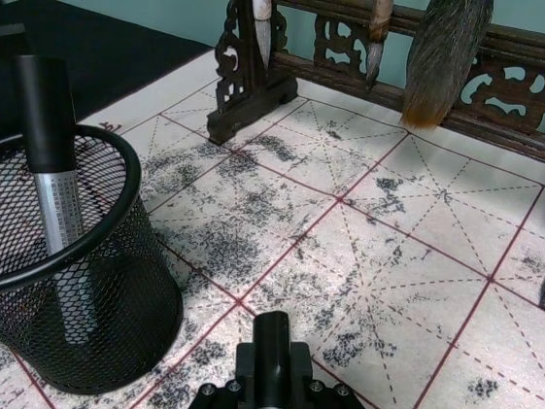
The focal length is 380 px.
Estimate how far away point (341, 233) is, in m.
0.240
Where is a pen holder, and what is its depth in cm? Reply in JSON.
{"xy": [16, 289], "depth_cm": 11.7}
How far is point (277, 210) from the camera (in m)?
0.258
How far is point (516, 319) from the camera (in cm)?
19.3
